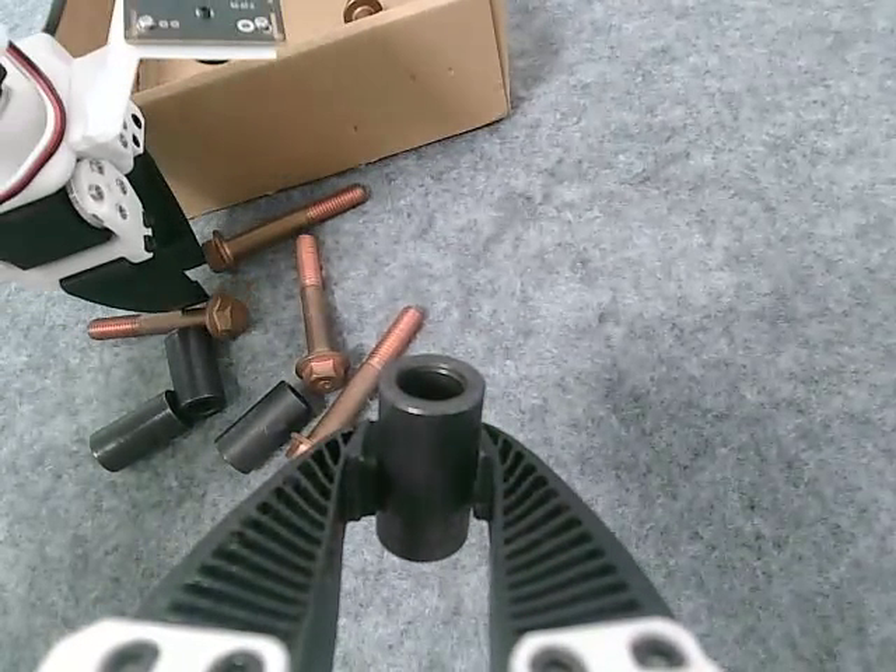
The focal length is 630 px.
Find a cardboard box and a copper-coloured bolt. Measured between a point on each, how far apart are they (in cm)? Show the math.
Cardboard box: at (396, 80), depth ≈ 26.0 cm
Copper-coloured bolt: at (226, 252), depth ≈ 27.7 cm
Gap in the image plane ≈ 10.3 cm
Depth gap = 27.7 − 26.0 = 1.7 cm
Straight-line distance = √(gap in the image plane² + depth gap²) = √(10.3² + 1.7²) = 10.4 cm
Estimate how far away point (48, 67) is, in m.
0.186
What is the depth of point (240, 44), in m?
0.162
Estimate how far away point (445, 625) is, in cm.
20.9
